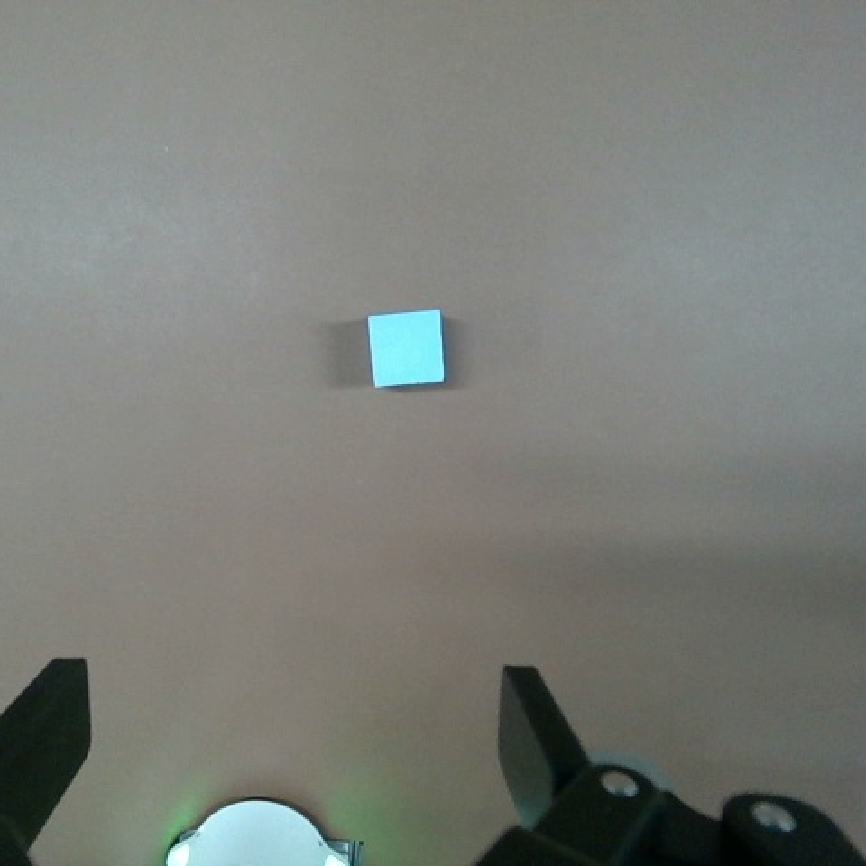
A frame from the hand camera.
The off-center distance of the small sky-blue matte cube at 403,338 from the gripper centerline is 6.2 centimetres to the right.
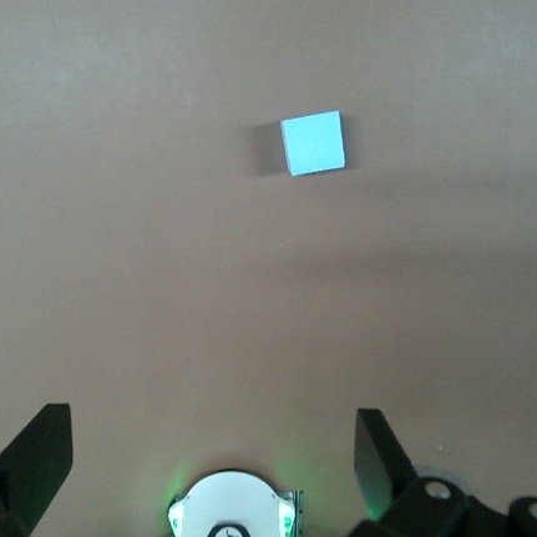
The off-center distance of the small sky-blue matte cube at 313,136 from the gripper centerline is 8.3 centimetres to the right.
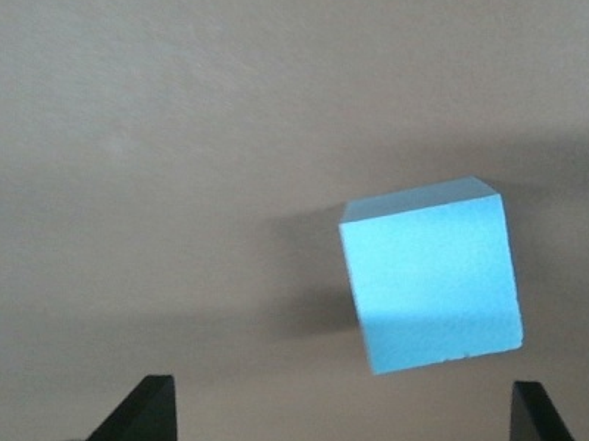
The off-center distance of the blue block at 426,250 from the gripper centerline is 2.7 centimetres to the right.
